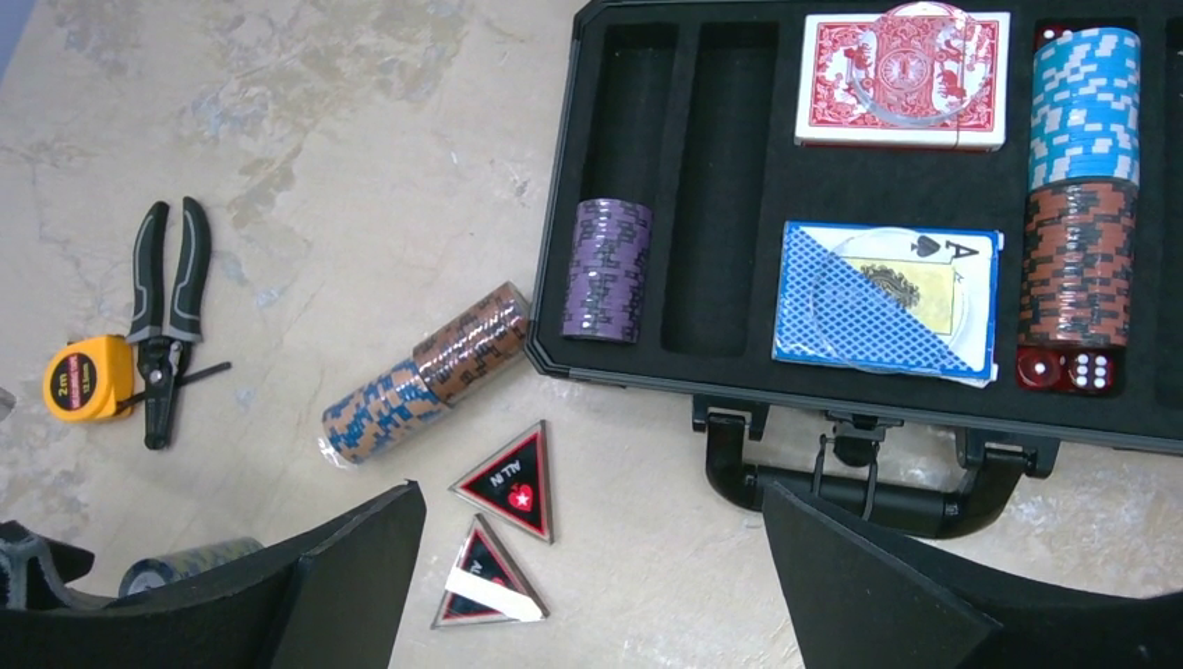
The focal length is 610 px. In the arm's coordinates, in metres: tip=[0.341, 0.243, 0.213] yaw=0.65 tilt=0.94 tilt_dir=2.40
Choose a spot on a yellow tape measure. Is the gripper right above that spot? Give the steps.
Yellow tape measure: at (88, 386)
Where the gripper would land: (677, 470)
Error right in the image: about -0.397 m
Error up in the image: about 0.054 m
Image right, in the arm's axes = (cos(yaw), sin(yaw)) = (cos(0.65), sin(0.65)) = (0.796, 0.605)
Image up, in the arm's axes = (-sin(yaw), cos(yaw)) = (-0.605, 0.796)
Move = error right * image right + error up * image up = -0.397 * (0.796, 0.605) + 0.054 * (-0.605, 0.796) = (-0.349, -0.197) m
New position = tip + move = (0.341, 0.243) + (-0.349, -0.197) = (-0.008, 0.046) m
Distance to move = sqrt((-0.349)^2 + (-0.197)^2) = 0.401 m
Lined up (within 0.02 m)? 0.401 >= 0.02, so no
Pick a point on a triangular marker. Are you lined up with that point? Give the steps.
Triangular marker: at (502, 487)
Where the gripper would land: (677, 470)
Error right in the image: about -0.101 m
Error up in the image: about -0.010 m
Image right, in the arm's axes = (cos(yaw), sin(yaw)) = (cos(0.65), sin(0.65)) = (0.796, 0.605)
Image up, in the arm's axes = (-sin(yaw), cos(yaw)) = (-0.605, 0.796)
Move = error right * image right + error up * image up = -0.101 * (0.796, 0.605) + (-0.010) * (-0.605, 0.796) = (-0.074, -0.069) m
New position = tip + move = (0.341, 0.243) + (-0.074, -0.069) = (0.267, 0.174) m
Distance to move = sqrt((-0.074)^2 + (-0.069)^2) = 0.101 m
Lined up (within 0.02 m)? 0.101 >= 0.02, so no
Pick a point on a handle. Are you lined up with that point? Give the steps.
Handle: at (149, 237)
Where the gripper would land: (677, 470)
Error right in the image: about -0.371 m
Error up in the image: about 0.161 m
Image right, in the arm's axes = (cos(yaw), sin(yaw)) = (cos(0.65), sin(0.65)) = (0.796, 0.605)
Image up, in the arm's axes = (-sin(yaw), cos(yaw)) = (-0.605, 0.796)
Move = error right * image right + error up * image up = -0.371 * (0.796, 0.605) + 0.161 * (-0.605, 0.796) = (-0.393, -0.096) m
New position = tip + move = (0.341, 0.243) + (-0.393, -0.096) = (-0.052, 0.147) m
Distance to move = sqrt((-0.393)^2 + (-0.096)^2) = 0.405 m
Lined up (within 0.02 m)? 0.405 >= 0.02, so no
